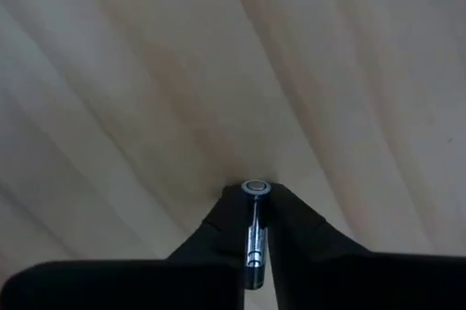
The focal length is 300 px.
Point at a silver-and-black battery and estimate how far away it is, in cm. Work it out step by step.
Location: (258, 188)
Edge pixels: (256, 179), (256, 289)
Size in pixels = 289 - 179 = 110 px
Actual size ≈ 3.8 cm
Depth = focal length × actual size / size in pixels = 300 × 3.8 / 110 = 10.4 cm
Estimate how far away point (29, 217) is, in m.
0.092
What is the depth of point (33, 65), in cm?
7.8
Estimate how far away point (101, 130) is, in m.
0.086
